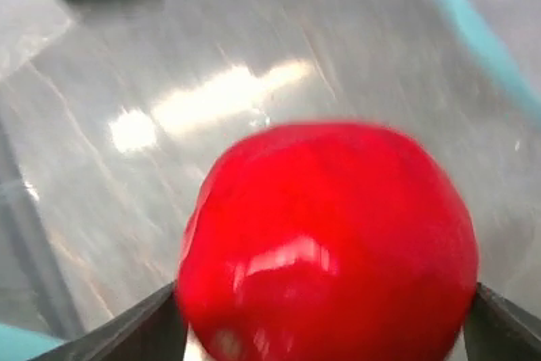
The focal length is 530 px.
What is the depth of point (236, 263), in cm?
12.0
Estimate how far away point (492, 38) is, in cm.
22.8
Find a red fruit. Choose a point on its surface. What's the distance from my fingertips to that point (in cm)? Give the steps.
Where the fingertips would meet: pixel (325, 298), depth ~ 14.9 cm
Red fruit: pixel (327, 284), depth ~ 11.5 cm
Forward = object depth - fingertip depth = 11.5 - 14.9 = -3.4 cm
Right of the fingertips ~ 0.1 cm
Down from the fingertips ~ -0.8 cm
Total distance = sqrt(forward**2 + right**2 + down**2) = sqrt((-3.4)**2 + 0.1**2 + (-0.8)**2) = 3.5 cm
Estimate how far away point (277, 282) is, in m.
0.117
